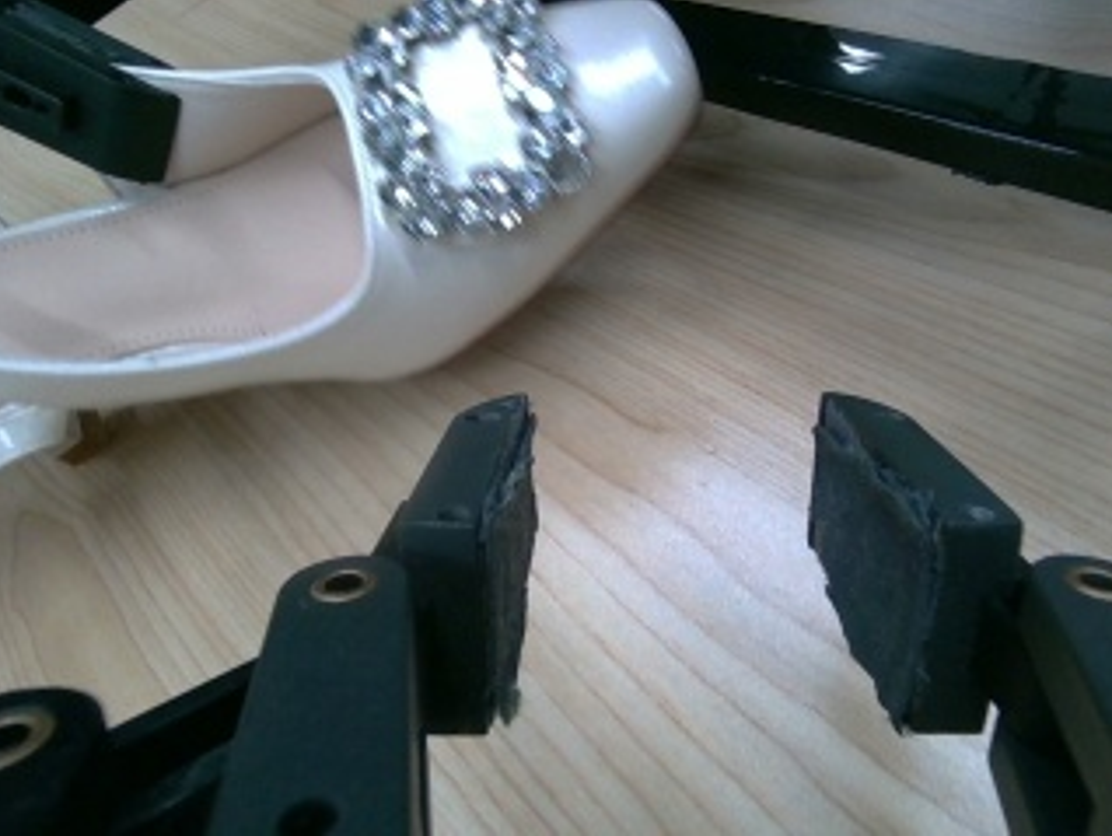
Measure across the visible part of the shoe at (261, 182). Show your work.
Real size ≈ 7.2 cm
Endpoints: (233, 71), (311, 380)
Size in the image = √((311 − 233)² + (380 − 71)²) = 319 px
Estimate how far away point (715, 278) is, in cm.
19.6
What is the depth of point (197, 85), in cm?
17.2
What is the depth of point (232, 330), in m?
0.18
